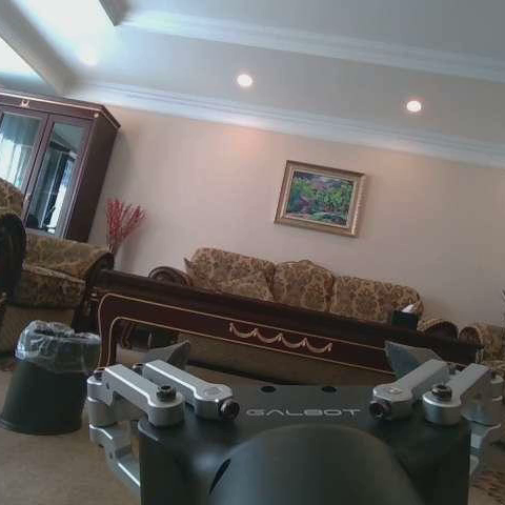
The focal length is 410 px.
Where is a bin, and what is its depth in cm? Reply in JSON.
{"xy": [47, 372], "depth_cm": 114.8}
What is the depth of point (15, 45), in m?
3.668
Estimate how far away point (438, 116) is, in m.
3.775
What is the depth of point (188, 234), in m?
4.091
